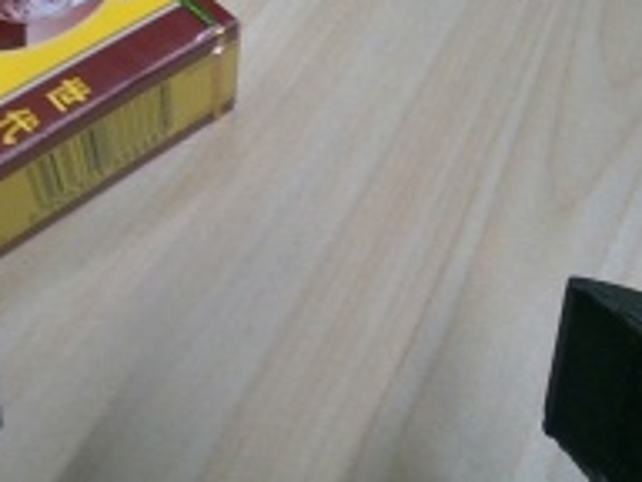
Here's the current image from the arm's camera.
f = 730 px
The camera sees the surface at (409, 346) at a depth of 0.136 m.
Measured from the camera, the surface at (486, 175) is 0.159 m away.
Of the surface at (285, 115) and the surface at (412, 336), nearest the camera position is the surface at (412, 336).
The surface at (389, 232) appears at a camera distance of 0.148 m.
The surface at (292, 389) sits 0.128 m from the camera.
